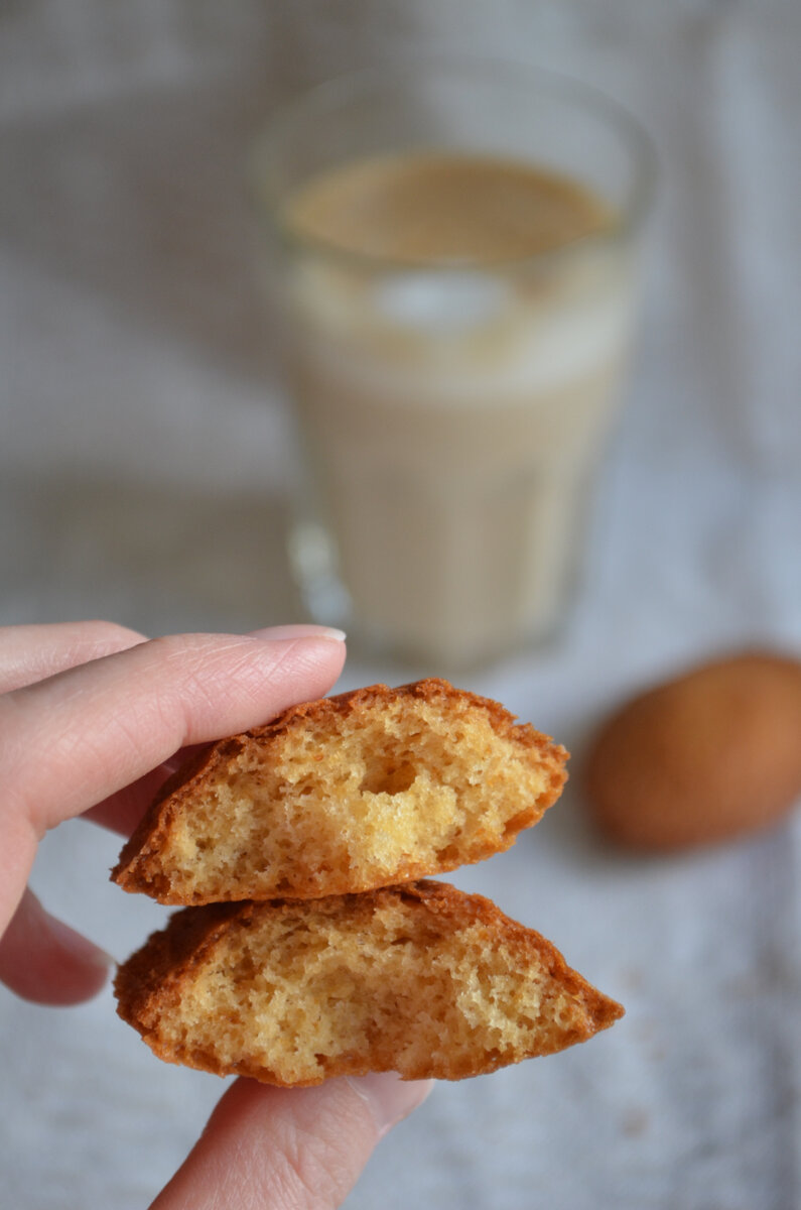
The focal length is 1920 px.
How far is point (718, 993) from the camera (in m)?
0.37
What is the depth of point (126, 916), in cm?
38.0
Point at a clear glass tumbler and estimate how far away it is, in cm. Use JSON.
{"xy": [447, 359], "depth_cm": 36.8}
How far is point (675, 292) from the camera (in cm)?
48.3
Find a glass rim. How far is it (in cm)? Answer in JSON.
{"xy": [465, 68], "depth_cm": 41.8}
